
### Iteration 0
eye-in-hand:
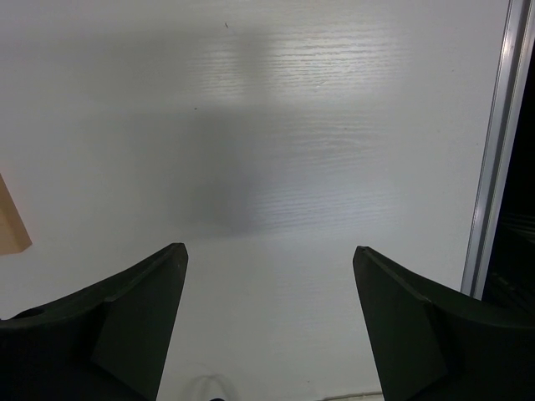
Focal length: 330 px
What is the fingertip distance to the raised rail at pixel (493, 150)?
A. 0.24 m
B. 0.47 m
A

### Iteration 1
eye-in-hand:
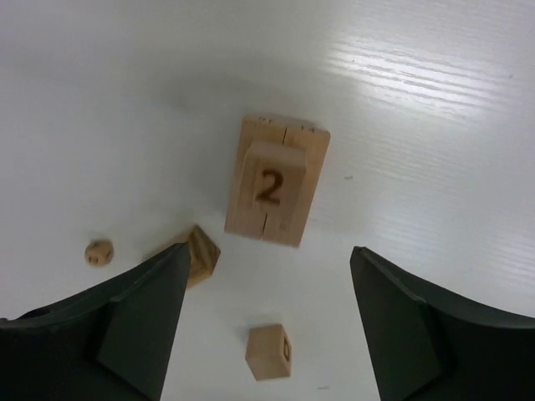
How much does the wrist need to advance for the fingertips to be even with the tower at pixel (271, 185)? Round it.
0.04 m
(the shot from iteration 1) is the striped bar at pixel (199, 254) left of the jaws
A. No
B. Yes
B
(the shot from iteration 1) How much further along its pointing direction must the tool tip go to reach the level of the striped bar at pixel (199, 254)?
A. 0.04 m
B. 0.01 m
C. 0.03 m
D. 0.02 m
A
